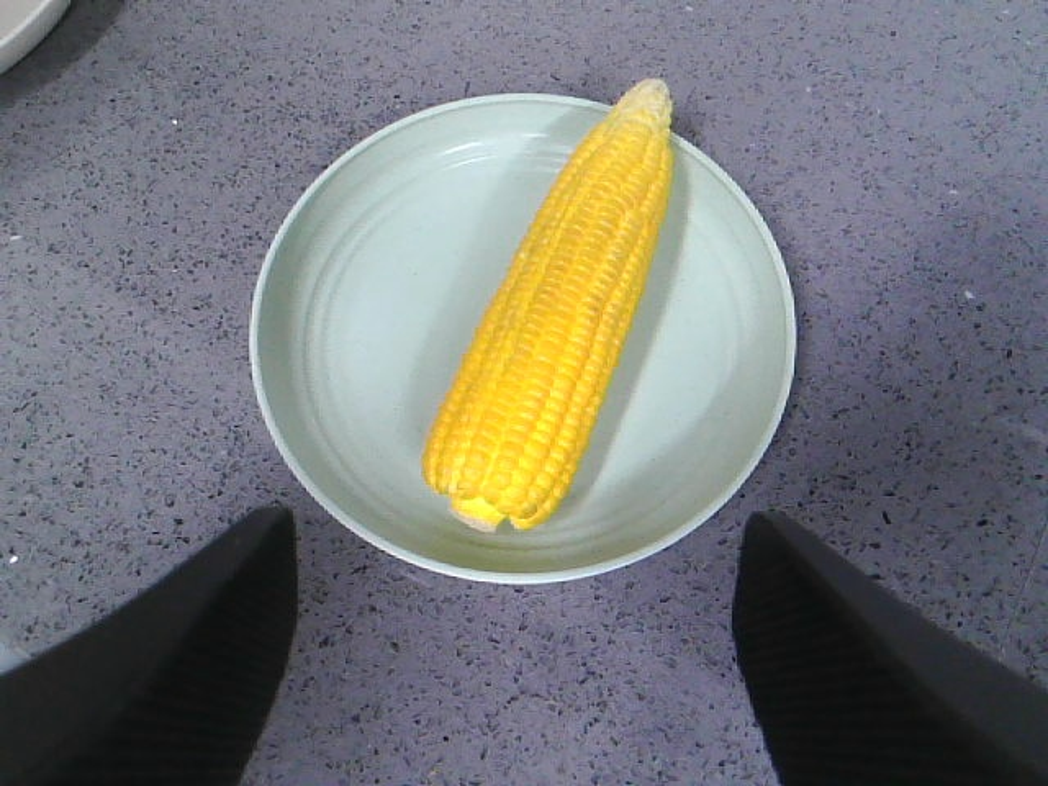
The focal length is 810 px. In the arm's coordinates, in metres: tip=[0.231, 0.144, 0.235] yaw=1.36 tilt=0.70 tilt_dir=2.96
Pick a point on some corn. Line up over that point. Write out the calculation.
Corn: at (514, 421)
Where the gripper would land: (523, 612)
Error right in the image ≈ -0.002 m
Error up in the image ≈ 0.055 m
Image right, in the arm's axes = (cos(yaw), sin(yaw)) = (cos(1.36), sin(1.36)) = (0.209, 0.978)
Image up, in the arm's axes = (-sin(yaw), cos(yaw)) = (-0.978, 0.209)
Move = error right × image right + error up × image up = -0.002 × (0.209, 0.978) + 0.055 × (-0.978, 0.209) = (-0.054, 0.010) m
New position = tip + move = (0.231, 0.144) + (-0.054, 0.010) = (0.177, 0.154) m
Length of the move = √((-0.054)² + 0.010²) = 0.055 m
Already lined up (within 0.02 m)? 0.055 ≥ 0.02, so no
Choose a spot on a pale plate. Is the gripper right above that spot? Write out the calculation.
Pale plate: at (387, 261)
Where the gripper would land: (523, 612)
Error right in the image ≈ -0.055 m
Error up in the image ≈ 0.133 m
Image right, in the arm's axes = (cos(yaw), sin(yaw)) = (cos(1.36), sin(1.36)) = (0.209, 0.978)
Image up, in the arm's axes = (-sin(yaw), cos(yaw)) = (-0.978, 0.209)
Move = error right × image right + error up × image up = -0.055 × (0.209, 0.978) + 0.133 × (-0.978, 0.209) = (-0.142, -0.026) m
New position = tip + move = (0.231, 0.144) + (-0.142, -0.026) = (0.089, 0.118) m
Length of the move = √((-0.142)² + (-0.026)²) = 0.144 m
Lined up (within 0.02 m)? 0.144 ≥ 0.02, so no
